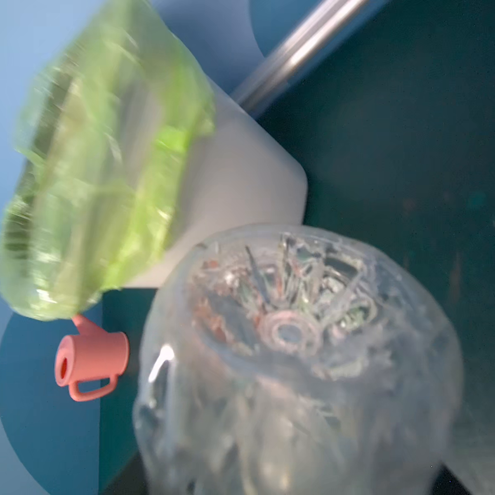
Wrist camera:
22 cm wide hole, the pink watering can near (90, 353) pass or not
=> Yes.
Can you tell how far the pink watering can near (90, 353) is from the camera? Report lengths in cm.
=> 59.5 cm.
